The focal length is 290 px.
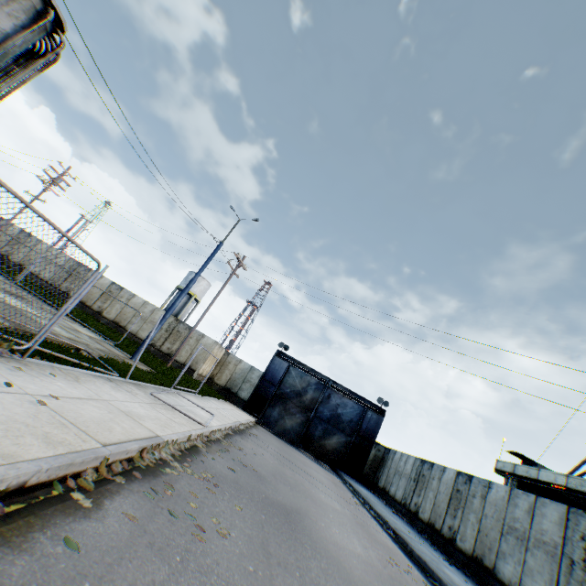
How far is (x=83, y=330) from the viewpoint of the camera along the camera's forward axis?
1474 centimetres

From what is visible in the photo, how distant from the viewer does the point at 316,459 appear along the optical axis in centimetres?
2372

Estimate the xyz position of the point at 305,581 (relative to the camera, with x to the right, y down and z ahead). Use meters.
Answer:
(0.17, 3.95, 4.01)

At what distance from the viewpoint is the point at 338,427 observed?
25.3 metres

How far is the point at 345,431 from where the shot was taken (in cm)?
2514

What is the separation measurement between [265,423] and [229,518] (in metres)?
22.1

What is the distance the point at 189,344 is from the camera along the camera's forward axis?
24172mm

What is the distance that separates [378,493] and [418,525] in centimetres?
670

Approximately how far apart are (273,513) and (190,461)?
195 centimetres

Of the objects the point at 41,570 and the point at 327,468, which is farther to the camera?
the point at 327,468

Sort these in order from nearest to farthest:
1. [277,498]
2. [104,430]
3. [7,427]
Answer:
[7,427]
[104,430]
[277,498]

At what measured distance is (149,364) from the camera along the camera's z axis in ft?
52.8

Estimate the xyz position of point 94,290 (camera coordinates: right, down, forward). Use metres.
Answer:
(-17.41, -0.20, 25.73)

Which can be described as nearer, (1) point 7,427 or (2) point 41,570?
(2) point 41,570

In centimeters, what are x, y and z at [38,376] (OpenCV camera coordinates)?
(-430, 142, 496)

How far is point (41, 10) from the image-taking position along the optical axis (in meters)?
6.61

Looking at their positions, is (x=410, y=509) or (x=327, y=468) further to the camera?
(x=327, y=468)

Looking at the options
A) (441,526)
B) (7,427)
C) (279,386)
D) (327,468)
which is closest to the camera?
(7,427)

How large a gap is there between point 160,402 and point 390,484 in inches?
744

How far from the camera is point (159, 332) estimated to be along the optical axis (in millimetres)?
24484

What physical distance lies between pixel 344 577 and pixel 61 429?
4.99 metres

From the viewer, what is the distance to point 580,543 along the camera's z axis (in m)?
8.10

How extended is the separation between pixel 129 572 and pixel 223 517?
225cm
